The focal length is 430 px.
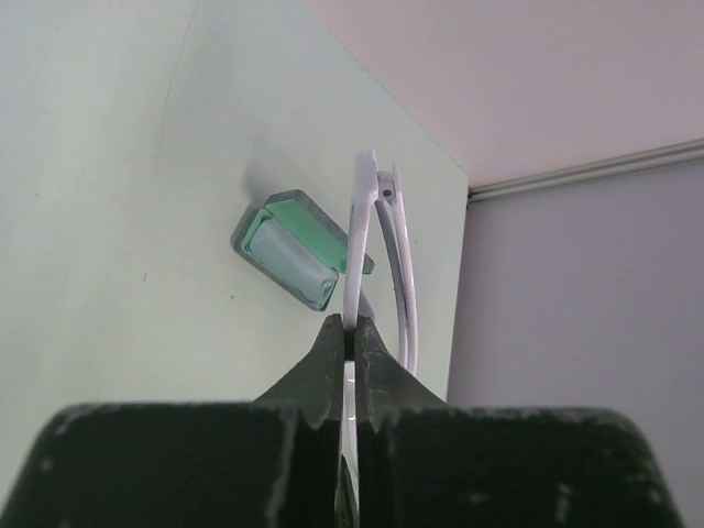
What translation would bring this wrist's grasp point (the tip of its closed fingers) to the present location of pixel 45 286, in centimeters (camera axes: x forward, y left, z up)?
(22.2, 26.9, 0.1)

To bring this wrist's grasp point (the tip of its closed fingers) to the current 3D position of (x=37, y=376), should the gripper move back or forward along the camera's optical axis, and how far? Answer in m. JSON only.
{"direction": "forward", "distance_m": 0.214}

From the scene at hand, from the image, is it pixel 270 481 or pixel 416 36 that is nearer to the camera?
pixel 270 481

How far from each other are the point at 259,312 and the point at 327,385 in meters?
0.47

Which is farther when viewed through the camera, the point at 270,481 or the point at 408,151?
the point at 408,151

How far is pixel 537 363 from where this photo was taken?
0.84 metres

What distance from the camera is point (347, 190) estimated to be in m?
0.68

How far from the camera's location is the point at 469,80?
0.74 meters

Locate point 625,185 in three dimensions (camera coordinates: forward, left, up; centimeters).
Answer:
(85.7, -54.2, 16.5)

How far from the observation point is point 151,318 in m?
0.44

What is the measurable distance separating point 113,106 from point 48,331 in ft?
0.74

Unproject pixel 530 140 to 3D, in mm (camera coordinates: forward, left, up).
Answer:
(857, -351, 255)

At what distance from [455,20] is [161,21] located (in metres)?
0.41

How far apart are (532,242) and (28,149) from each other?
885mm

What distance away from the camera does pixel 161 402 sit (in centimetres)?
43.7

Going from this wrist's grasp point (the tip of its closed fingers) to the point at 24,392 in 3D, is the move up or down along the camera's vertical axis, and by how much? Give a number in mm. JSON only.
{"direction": "down", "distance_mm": 87}

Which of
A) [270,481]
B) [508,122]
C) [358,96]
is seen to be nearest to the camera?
[270,481]

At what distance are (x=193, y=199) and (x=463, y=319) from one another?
683 mm

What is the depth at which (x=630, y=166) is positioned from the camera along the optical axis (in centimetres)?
84.5

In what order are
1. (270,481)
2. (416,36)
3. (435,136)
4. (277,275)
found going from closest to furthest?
(270,481), (277,275), (416,36), (435,136)

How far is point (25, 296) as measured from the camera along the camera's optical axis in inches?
14.20

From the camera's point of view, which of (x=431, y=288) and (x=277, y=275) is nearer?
(x=277, y=275)

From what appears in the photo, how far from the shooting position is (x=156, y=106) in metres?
0.46

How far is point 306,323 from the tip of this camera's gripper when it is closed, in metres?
0.46

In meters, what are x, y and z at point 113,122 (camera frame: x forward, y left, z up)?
(0.424, 0.241, 0.144)

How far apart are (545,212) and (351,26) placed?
568 mm

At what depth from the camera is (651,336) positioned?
0.74m
